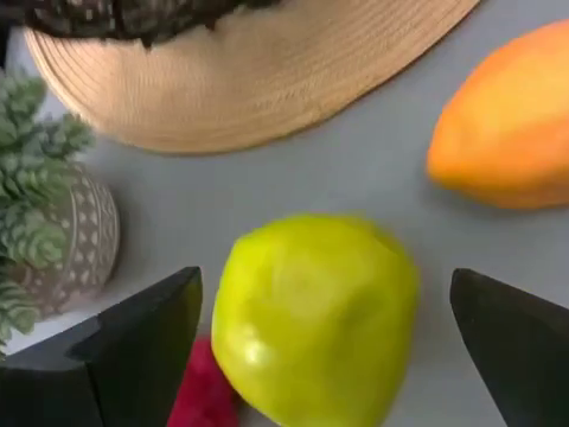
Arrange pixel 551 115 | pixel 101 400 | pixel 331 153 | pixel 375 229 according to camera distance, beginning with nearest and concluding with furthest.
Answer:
pixel 101 400, pixel 551 115, pixel 375 229, pixel 331 153

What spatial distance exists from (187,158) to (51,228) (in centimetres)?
8.4

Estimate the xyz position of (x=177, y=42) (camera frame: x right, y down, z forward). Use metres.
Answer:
(-0.060, -0.096, 0.216)

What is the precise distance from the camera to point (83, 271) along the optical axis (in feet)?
0.59

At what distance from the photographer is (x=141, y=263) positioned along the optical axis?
0.707ft

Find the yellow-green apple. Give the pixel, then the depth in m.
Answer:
[314,314], 0.111 m

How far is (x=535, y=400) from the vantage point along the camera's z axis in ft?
0.24

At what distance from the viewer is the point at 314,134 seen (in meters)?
0.19

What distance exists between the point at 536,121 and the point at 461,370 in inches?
3.87

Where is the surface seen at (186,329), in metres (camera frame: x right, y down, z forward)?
(-0.024, 0.028, 0.094)

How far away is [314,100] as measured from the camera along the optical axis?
186mm

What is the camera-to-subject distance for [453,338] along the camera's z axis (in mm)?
152

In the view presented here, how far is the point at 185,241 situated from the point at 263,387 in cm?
11.0

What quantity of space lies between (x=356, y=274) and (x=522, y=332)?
4.7cm

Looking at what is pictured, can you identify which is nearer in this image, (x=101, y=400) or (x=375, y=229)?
(x=101, y=400)

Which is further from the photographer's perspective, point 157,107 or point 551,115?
point 157,107

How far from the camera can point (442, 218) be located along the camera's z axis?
16.0 centimetres

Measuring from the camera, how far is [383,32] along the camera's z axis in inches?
6.97
